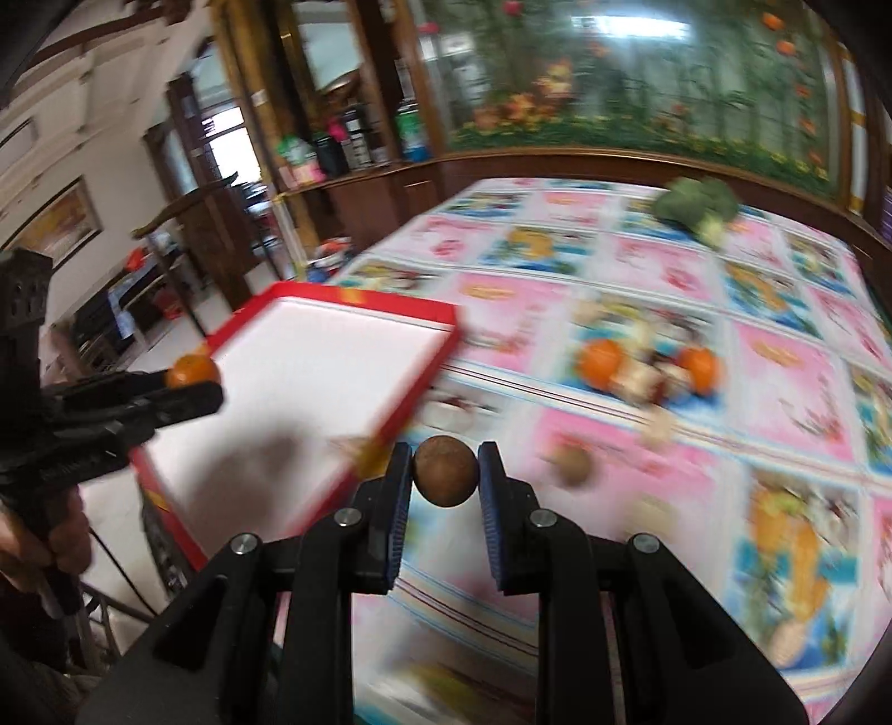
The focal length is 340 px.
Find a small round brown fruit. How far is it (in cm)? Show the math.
Position in the image: (447, 474)
Edges: (446, 435), (446, 507)
Apparent size = 507 - 435 = 72 px
True size: about 2.5 cm
Depth = focal length * true size / apparent size = 340 * 2.5 / 72 = 11.8 cm
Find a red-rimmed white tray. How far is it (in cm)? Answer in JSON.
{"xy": [317, 366], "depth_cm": 28.3}
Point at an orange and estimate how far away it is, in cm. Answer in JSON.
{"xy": [193, 368], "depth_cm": 15.9}
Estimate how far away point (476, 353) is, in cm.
26.8
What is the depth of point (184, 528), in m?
0.171
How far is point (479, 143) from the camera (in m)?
1.227
